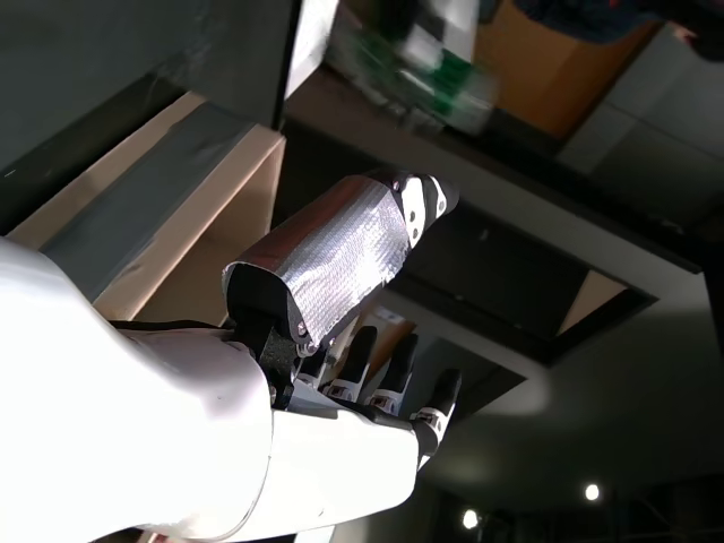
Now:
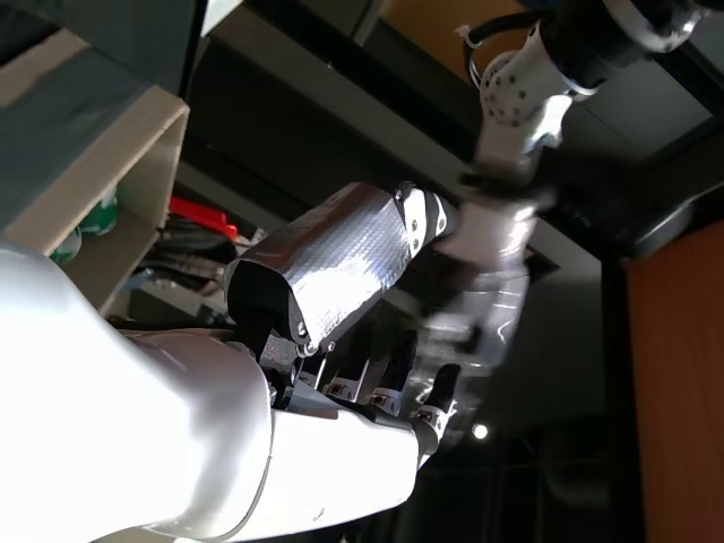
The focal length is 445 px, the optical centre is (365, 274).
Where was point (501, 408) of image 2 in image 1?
[610, 464]
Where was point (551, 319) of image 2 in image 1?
[658, 358]
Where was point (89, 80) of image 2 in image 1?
[208, 125]
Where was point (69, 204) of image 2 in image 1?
[197, 215]
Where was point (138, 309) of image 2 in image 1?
hidden
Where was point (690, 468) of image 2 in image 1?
out of view
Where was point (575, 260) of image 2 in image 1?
[676, 288]
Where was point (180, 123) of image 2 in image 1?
[277, 154]
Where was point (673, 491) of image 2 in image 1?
out of view
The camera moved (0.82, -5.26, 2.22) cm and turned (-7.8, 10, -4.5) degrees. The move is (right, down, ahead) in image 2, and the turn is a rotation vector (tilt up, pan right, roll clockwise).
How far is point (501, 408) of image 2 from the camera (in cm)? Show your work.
In image 1: (610, 464)
Lens distortion: small
Corrected for the turn = (610, 464) rotated by (7.8, -10, 4.5) degrees = (497, 399)
Disparity in y = 399 - 408 = -9 px, too small to triangulate
Depth ≈ 351.4 cm
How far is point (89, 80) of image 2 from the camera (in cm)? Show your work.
In image 1: (208, 125)
Lens distortion: small
Corrected for the turn = (208, 125) rotated by (7.8, -10, 4.5) degrees = (117, 20)
Disparity in y = 20 - 80 = -60 px
Pixels from centre = 20 - 274 = -254 px
Depth = (focal length × move down - pixels from centre × move ahead) / disparity = (445 × (-5.26) - (-254) × 2.22) / (-60) = (-2340.7 - (-563.88)) / (-60) = -1776.82 / (-60) = 29.6 cm
